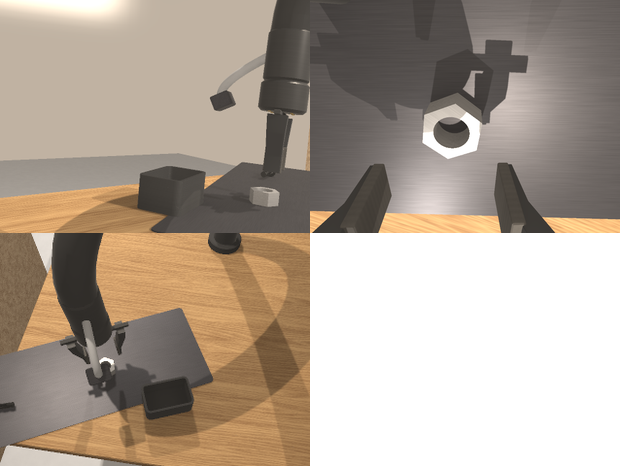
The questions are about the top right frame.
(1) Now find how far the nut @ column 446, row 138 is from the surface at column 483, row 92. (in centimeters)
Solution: About 4.4 cm.
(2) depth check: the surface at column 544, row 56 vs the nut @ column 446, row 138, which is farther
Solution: That would be the nut @ column 446, row 138.
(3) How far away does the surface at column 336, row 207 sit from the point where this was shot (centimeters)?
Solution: The surface at column 336, row 207 sits about 20.7 cm away.
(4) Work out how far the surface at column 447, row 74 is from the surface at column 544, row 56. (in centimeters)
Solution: Roughly 6.6 cm in a straight line.
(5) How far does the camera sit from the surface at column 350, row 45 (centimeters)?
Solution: The depth is 13.3 cm.
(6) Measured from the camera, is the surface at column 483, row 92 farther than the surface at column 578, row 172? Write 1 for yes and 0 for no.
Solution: 0
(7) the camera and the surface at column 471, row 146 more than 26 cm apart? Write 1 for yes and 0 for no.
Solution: 0
